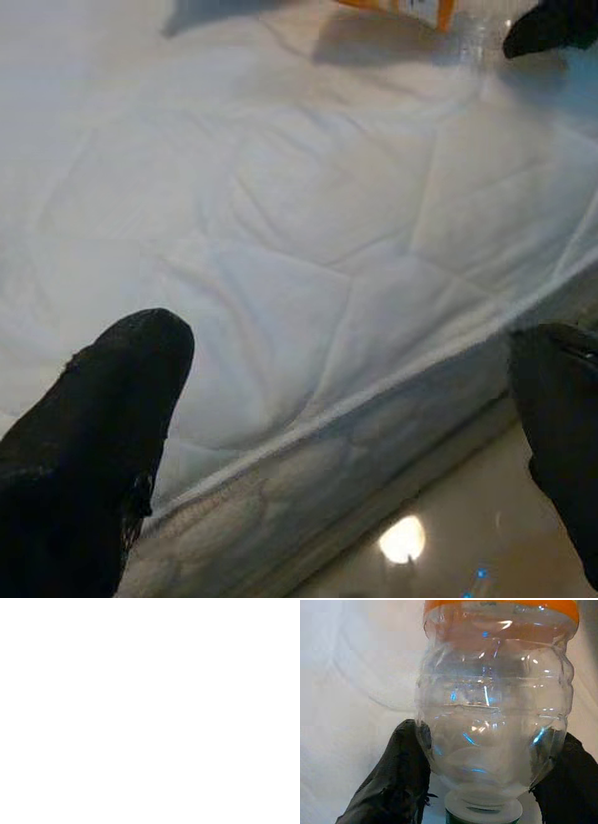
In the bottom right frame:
Q: Camera distance of the point at (483, 746)? Tell me briefly.
A: About 71 millimetres.
Q: Say the depth of the point at (355, 726). Tell me briefly.
A: That's 132 millimetres.
Q: camera to the point at (447, 766) distance pls
Tell me briefly.
A: Estimated at 75 millimetres.
Q: Looking at this photo, what's the depth of the point at (324, 606)? Tell me briefly.
A: The point at (324, 606) sits about 136 millimetres away.
Q: the depth at the point at (547, 639)? Tell me briefly.
A: That's 70 millimetres.
Q: What depth would a depth sensor at the camera report for the point at (350, 694)? Tell me briefly.
A: I'd estimate 133 millimetres.
Q: Quick one: depth of the point at (589, 765)? Tell me briefly.
A: It's roughly 66 millimetres from the lens.
